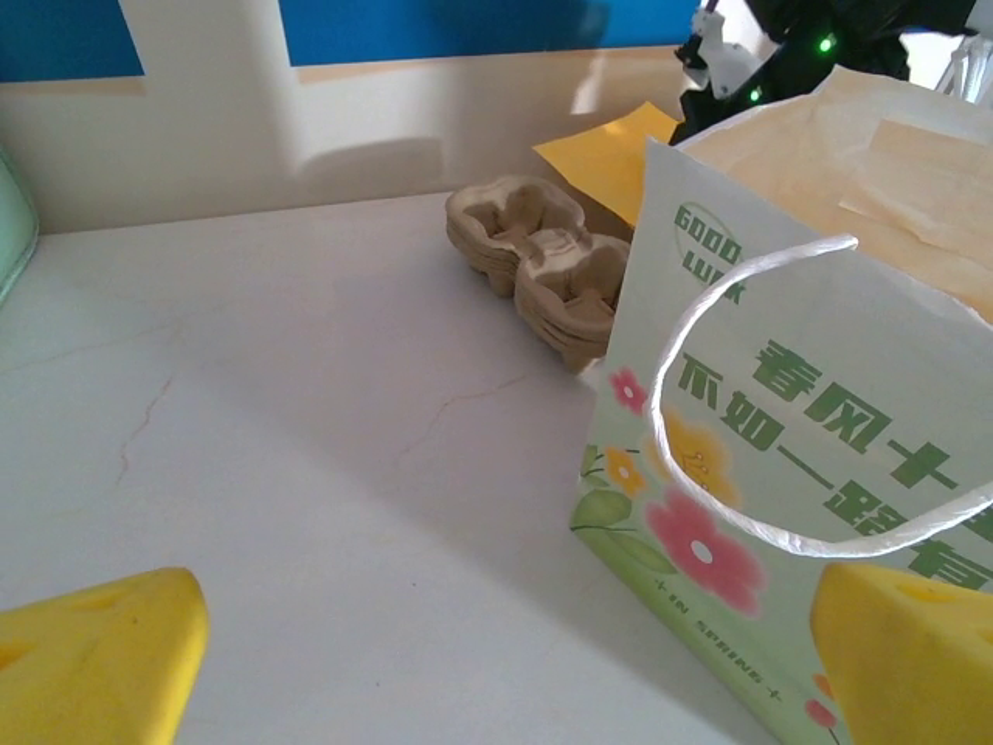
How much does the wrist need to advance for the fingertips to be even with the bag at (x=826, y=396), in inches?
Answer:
3.8 in
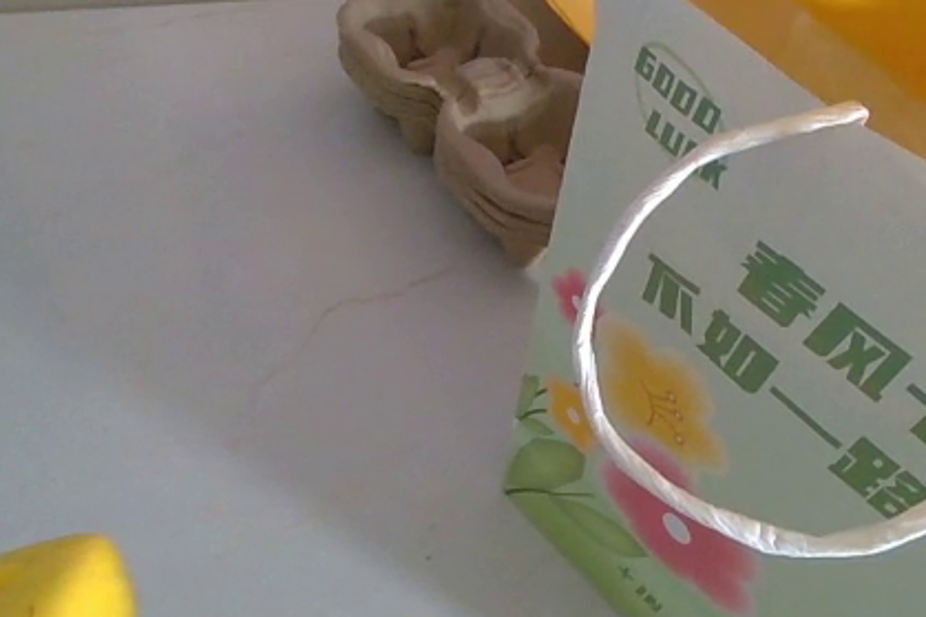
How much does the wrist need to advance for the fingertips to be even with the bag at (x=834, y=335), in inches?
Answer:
3.9 in
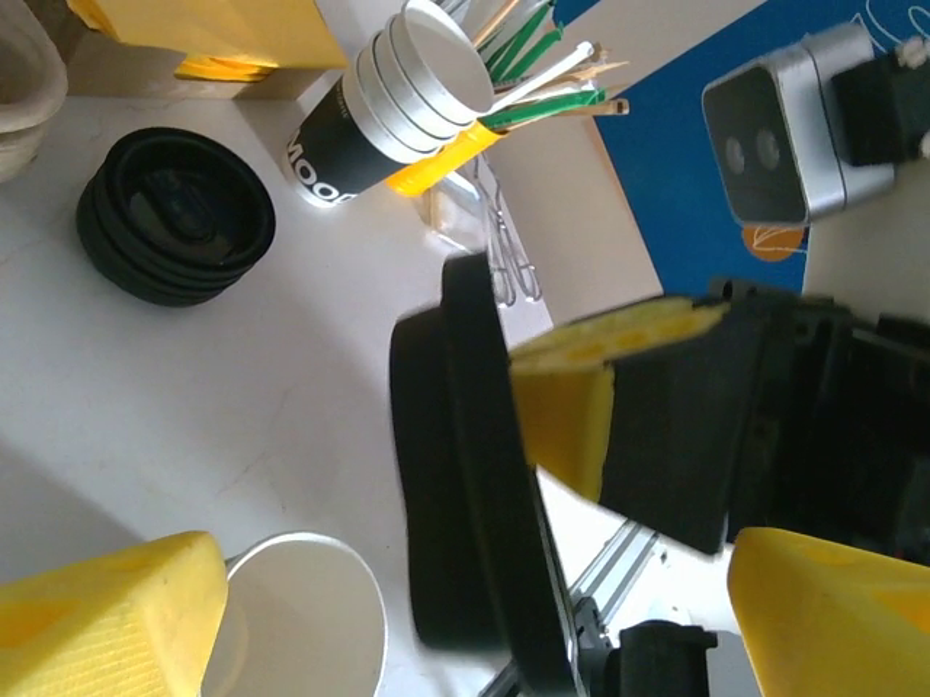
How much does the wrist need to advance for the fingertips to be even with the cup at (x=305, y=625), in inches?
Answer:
4.8 in
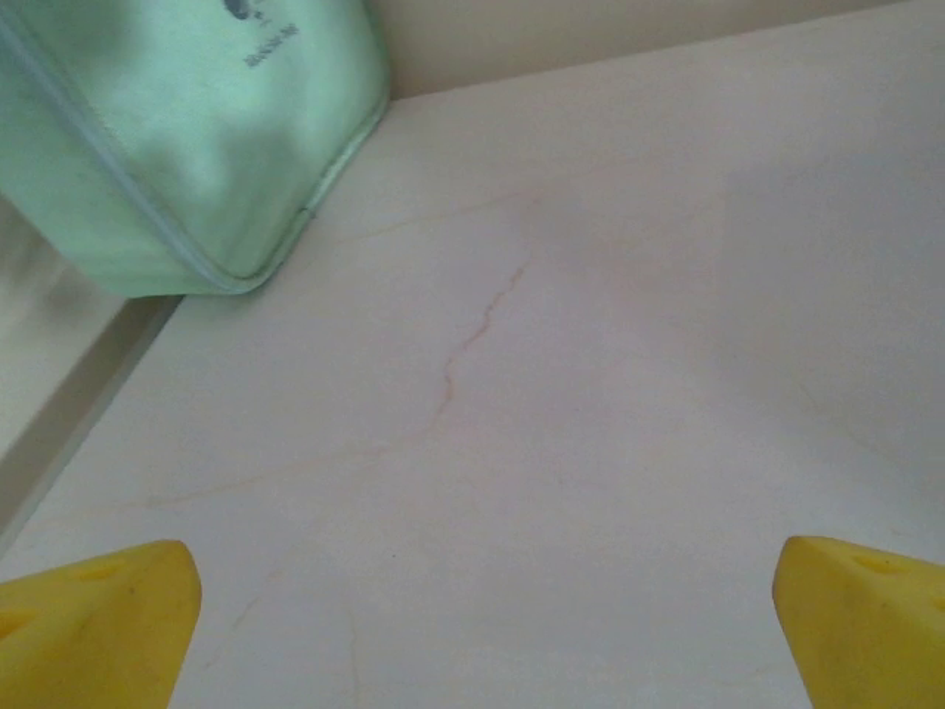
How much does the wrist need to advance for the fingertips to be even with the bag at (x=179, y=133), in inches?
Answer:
8.4 in
